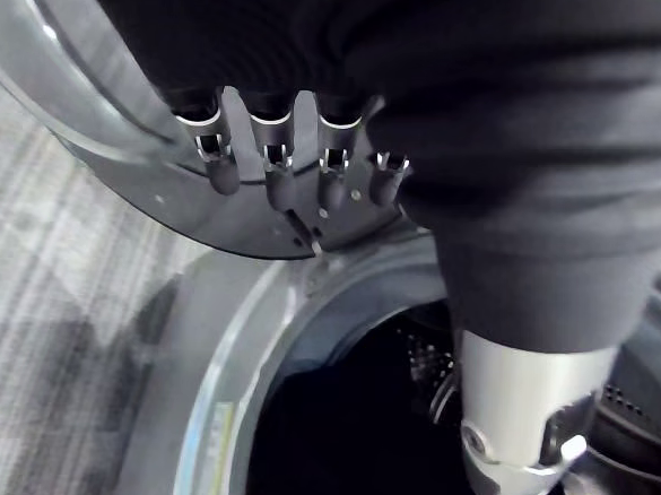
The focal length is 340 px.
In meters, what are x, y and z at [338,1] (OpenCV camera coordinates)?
(0.001, -0.044, 0.061)

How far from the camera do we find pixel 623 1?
4.4 centimetres

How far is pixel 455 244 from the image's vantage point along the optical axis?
67mm

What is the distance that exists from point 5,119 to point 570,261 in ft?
2.074

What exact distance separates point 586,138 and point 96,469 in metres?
0.570

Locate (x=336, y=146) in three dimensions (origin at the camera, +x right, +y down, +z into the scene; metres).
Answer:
(0.003, -0.045, 0.152)

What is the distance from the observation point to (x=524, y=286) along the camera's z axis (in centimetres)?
6.5

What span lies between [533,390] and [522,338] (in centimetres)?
1.6

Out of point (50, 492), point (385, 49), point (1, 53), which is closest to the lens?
point (385, 49)

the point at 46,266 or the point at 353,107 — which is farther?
the point at 46,266

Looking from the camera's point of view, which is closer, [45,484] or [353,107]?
[353,107]

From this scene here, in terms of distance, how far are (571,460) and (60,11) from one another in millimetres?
330

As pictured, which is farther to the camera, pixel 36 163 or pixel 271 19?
pixel 36 163

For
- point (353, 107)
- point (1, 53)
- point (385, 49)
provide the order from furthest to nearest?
point (1, 53)
point (353, 107)
point (385, 49)

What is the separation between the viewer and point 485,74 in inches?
2.04

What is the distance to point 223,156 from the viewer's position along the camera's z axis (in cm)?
15.8

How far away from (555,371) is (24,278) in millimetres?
551

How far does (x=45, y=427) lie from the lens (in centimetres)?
40.9

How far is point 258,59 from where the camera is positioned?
0.083 meters

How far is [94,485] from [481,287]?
54.3cm

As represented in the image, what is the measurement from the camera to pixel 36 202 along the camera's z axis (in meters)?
0.460

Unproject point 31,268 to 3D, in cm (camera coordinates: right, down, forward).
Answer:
(-36.7, 2.6, 43.9)

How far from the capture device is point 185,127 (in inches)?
5.34
